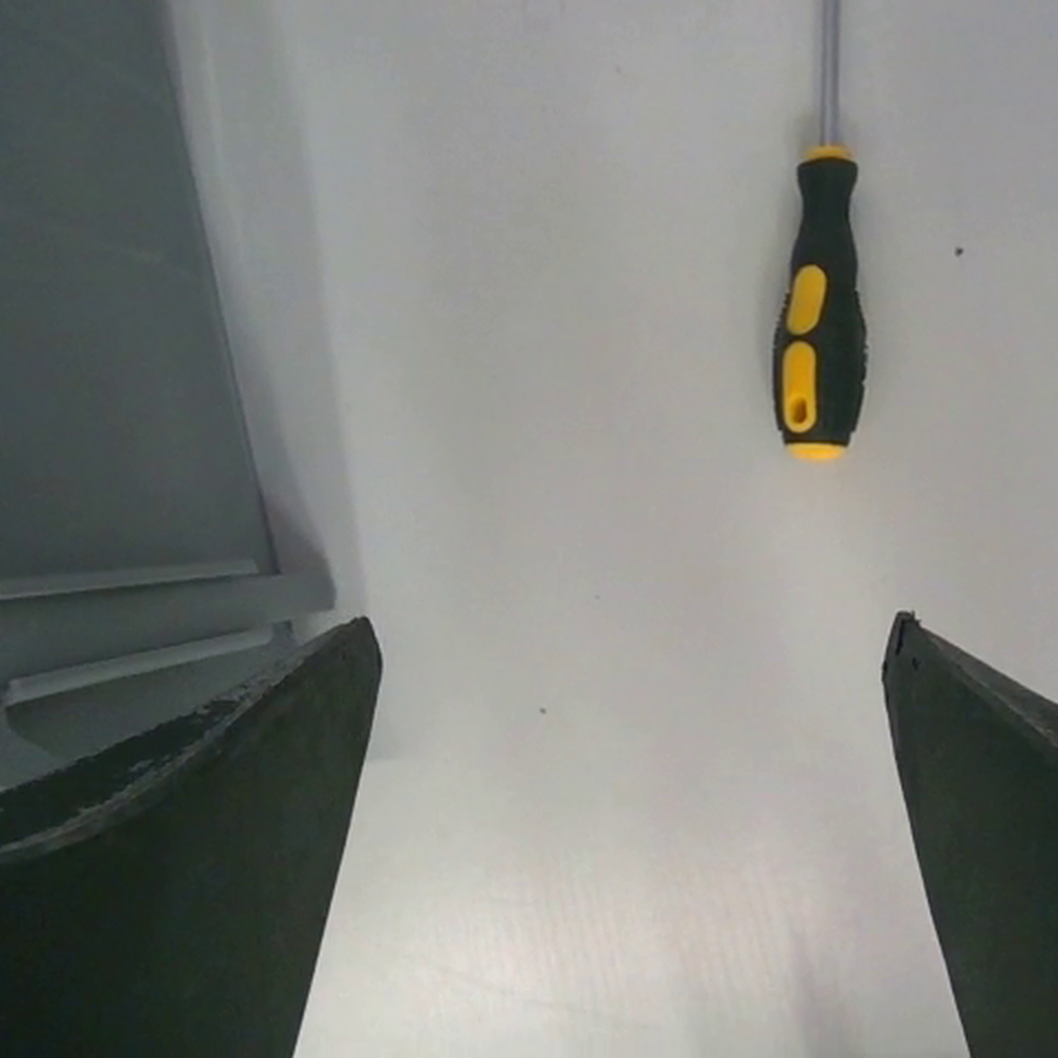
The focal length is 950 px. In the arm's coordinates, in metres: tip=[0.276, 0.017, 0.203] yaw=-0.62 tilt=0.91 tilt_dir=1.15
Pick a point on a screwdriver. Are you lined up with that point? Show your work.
Screwdriver: pixel (821, 318)
Spot straight below the gripper: (760, 571)
Error right in the image ~ 0.022 m
Error up in the image ~ 0.083 m
Image right, in the arm's axes = (cos(yaw), sin(yaw)) = (cos(-0.62), sin(-0.62)) = (0.814, -0.581)
Image up, in the arm's axes = (-sin(yaw), cos(yaw)) = (0.581, 0.814)
Move = error right * image right + error up * image up = 0.022 * (0.814, -0.581) + 0.083 * (0.581, 0.814) = (0.066, 0.055) m
Target = tip + move = (0.276, 0.017) + (0.066, 0.055) = (0.342, 0.072) m
Distance to move = sqrt(0.066**2 + 0.055**2) = 0.086 m
Lined up (within 0.02 m)? 0.086 >= 0.02, so no
